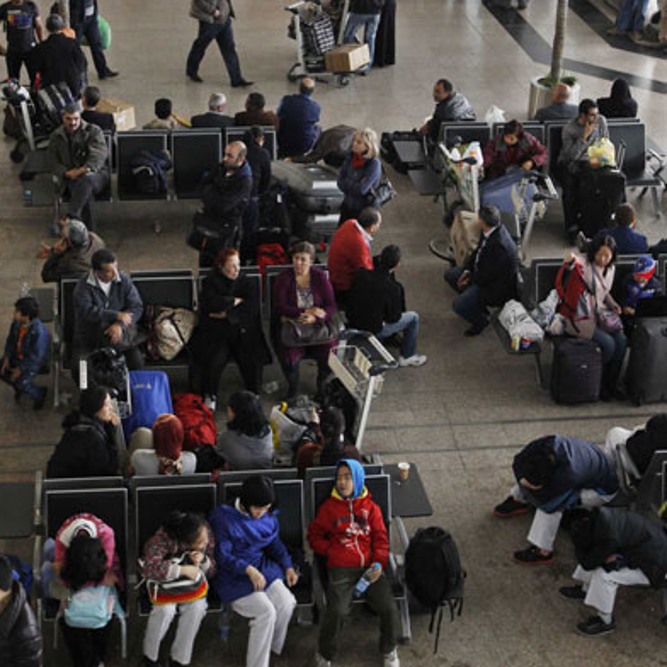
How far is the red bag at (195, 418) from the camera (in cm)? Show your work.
Opposite edges: (182, 393), (197, 451)
Actual size: about 36.5 cm
Size in pixels = sqrt((197 - 182)^2 + (451 - 393)^2) = 60 px
Focal length: about 1300 px
Depth = focal length * actual size / size in pixels = 1300 * 36.5 / 60 = 790.8 cm
